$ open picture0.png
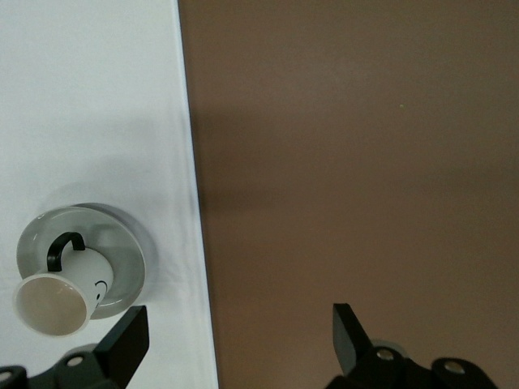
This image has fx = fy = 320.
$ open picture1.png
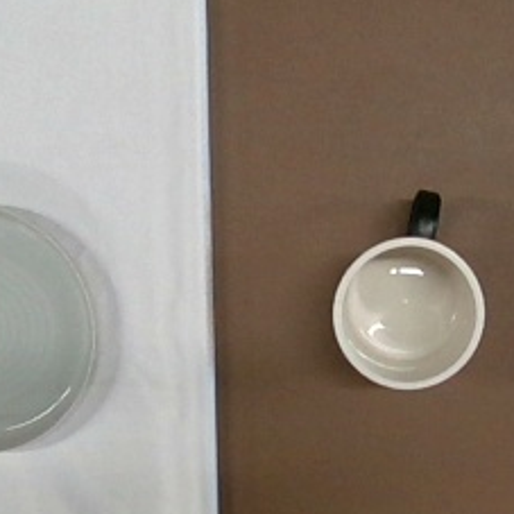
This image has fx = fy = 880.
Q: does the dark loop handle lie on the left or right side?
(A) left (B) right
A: B
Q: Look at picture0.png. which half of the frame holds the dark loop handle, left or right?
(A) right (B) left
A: B
